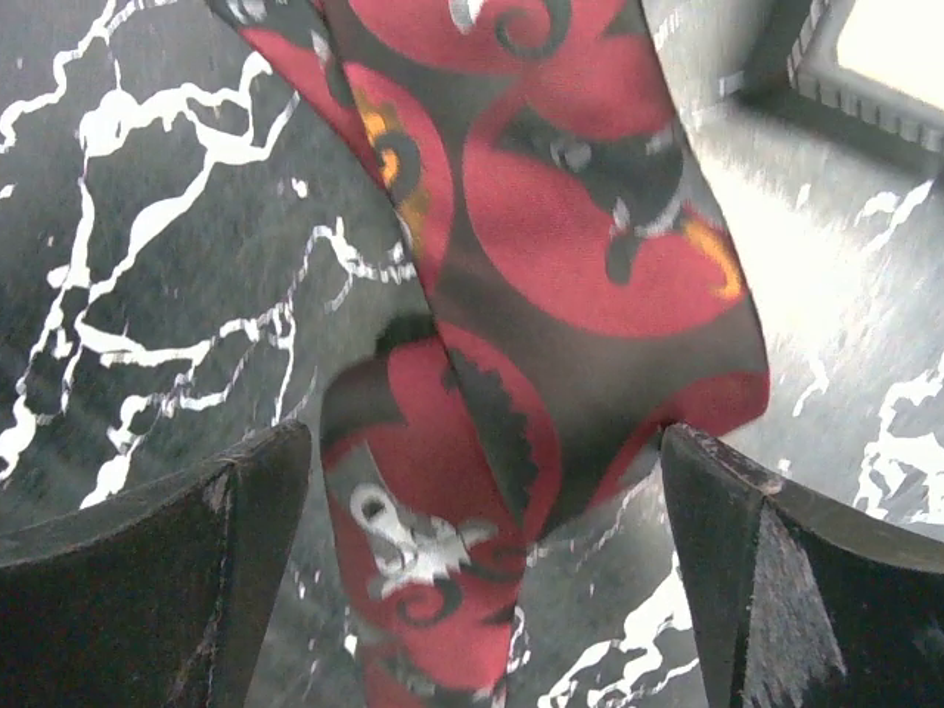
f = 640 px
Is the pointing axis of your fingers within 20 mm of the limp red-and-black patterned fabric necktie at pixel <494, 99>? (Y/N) N
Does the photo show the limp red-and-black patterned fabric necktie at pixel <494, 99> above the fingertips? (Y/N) Y
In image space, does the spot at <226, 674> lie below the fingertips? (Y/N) Y
